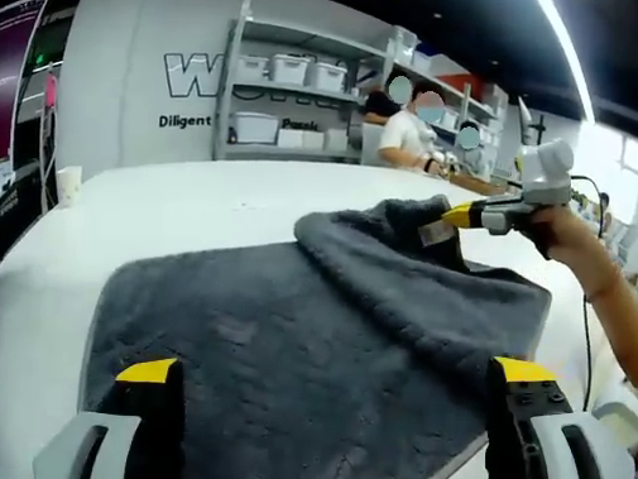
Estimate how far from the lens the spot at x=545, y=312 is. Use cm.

Around 25.1 cm.

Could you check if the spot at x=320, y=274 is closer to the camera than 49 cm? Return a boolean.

True

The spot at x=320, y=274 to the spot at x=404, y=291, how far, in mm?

Around 95 mm.

